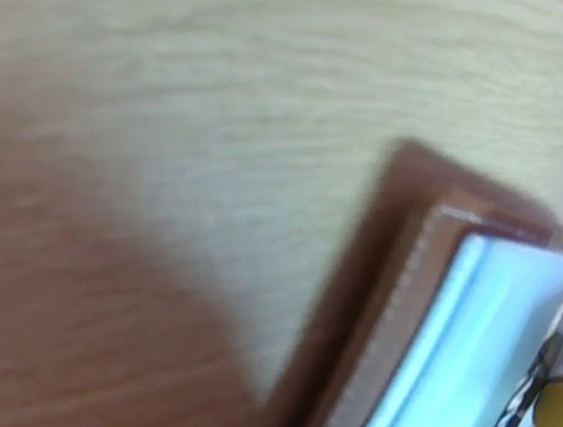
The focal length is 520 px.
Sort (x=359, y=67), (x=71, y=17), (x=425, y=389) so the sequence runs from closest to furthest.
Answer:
(x=71, y=17)
(x=359, y=67)
(x=425, y=389)

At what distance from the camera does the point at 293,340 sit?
7.8cm

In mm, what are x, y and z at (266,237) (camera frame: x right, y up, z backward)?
(-2, -3, -67)

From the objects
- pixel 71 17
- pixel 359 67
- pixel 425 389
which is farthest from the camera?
pixel 425 389

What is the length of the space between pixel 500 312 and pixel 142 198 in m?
0.07

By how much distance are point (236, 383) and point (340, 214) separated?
29 mm

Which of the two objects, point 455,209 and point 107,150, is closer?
point 107,150

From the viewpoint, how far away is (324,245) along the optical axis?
7.4 centimetres

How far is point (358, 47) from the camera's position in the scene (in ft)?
0.20

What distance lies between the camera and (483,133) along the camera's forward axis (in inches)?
3.37

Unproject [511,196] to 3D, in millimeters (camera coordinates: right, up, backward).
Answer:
(48, 4, -101)

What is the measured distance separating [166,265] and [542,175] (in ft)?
0.29

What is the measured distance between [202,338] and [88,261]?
2.1 centimetres

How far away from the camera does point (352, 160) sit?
7.0 centimetres

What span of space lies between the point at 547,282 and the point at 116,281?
3.77 inches

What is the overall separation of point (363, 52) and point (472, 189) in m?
0.04

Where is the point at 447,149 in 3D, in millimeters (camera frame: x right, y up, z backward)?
(27, 11, -82)

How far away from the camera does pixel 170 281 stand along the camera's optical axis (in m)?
0.06

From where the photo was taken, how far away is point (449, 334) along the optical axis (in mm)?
84

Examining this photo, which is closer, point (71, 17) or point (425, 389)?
point (71, 17)

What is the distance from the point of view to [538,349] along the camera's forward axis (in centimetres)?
12.6

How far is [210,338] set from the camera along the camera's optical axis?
0.07 m

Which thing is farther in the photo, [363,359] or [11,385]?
[363,359]
